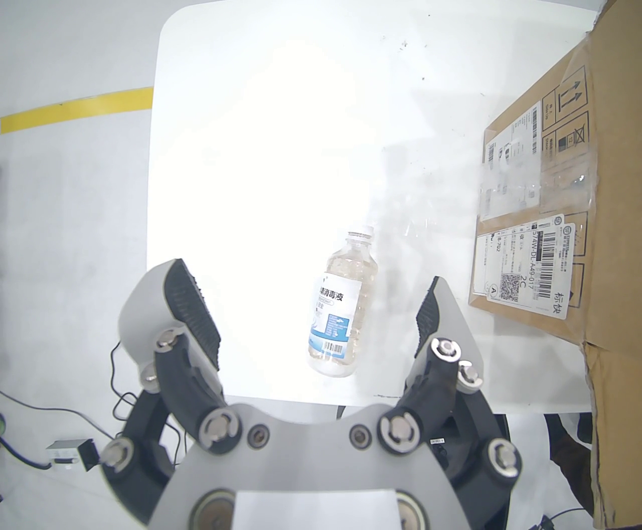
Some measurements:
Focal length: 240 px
**Question:** Which object would measure longer with a ruler, the bottle or the label?
**Answer:** The bottle

**Question:** Against the label, is the barcode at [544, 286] positioned right or left in this shot?
**Answer:** Right

**Question:** Which is it in the photo: is the bottle to the left or to the right of the barcode?
**Answer:** Left

